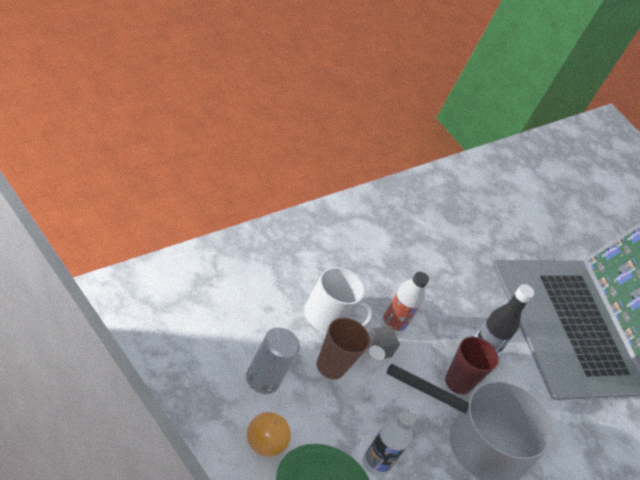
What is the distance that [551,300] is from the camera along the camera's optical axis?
2800 millimetres

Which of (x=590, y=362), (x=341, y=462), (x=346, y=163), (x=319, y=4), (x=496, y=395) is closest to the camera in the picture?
(x=341, y=462)

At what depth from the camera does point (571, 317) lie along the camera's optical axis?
2788 mm

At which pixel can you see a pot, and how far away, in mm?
(497, 423), 2531 mm

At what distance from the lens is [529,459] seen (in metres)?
2.38

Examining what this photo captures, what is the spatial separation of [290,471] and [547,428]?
508mm

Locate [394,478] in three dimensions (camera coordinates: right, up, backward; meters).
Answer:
(0.134, -0.428, -2.366)

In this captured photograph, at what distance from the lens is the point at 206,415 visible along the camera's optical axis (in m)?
2.32

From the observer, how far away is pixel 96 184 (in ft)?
11.82

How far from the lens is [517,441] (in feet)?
8.26

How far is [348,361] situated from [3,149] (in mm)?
1543

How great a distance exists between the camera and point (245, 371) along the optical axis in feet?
7.91

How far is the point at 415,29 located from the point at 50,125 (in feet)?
4.86

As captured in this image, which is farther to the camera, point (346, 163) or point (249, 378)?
point (346, 163)

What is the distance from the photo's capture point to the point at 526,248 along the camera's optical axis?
9.525ft

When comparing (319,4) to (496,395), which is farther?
(319,4)

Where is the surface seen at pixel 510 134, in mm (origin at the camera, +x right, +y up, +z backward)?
(589, 326, -4077)

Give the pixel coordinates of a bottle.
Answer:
(405, 303)

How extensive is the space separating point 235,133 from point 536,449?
1747 mm
